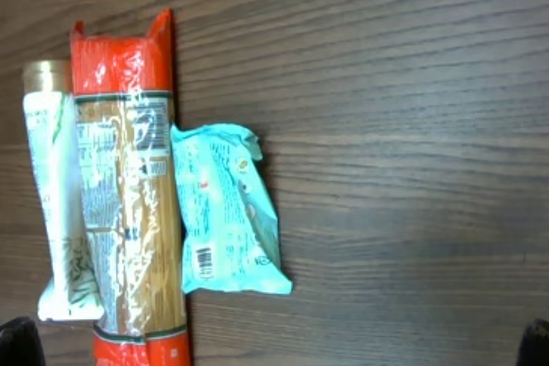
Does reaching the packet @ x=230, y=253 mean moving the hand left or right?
Left.
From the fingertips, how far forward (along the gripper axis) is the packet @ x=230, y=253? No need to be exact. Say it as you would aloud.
Twenty-two centimetres.
